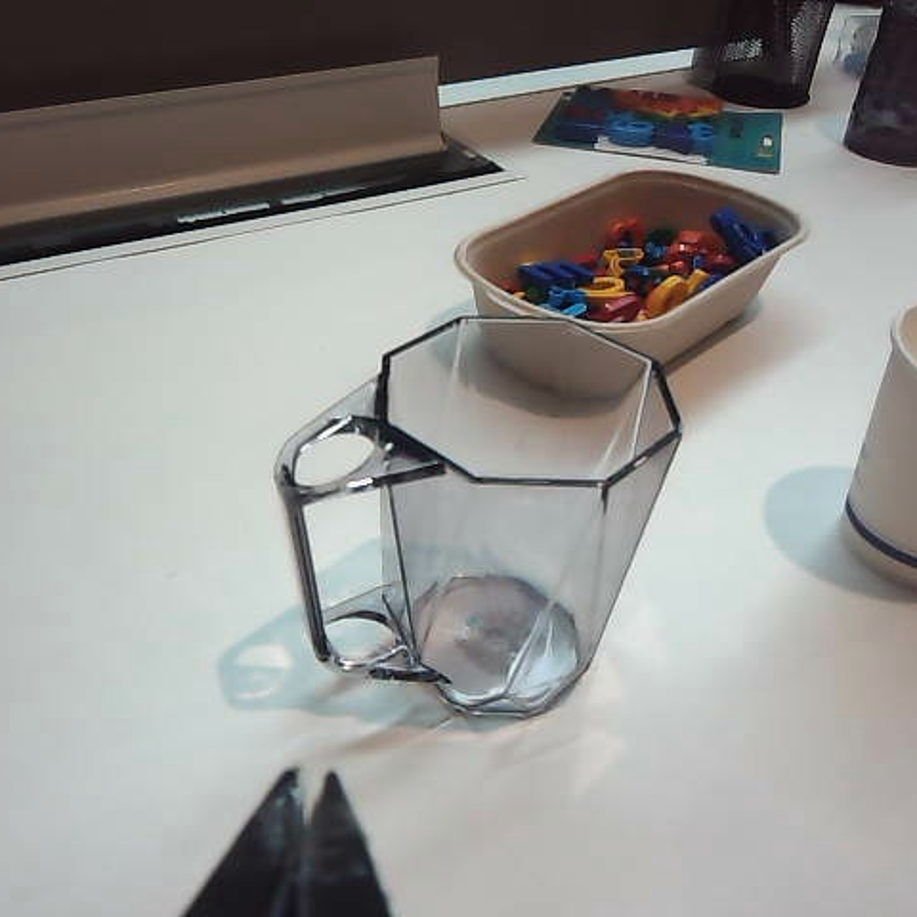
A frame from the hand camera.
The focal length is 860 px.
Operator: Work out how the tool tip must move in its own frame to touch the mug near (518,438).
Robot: 0.047 m right; 0.046 m down; 0.177 m forward
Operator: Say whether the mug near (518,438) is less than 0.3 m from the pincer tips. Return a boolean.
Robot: True
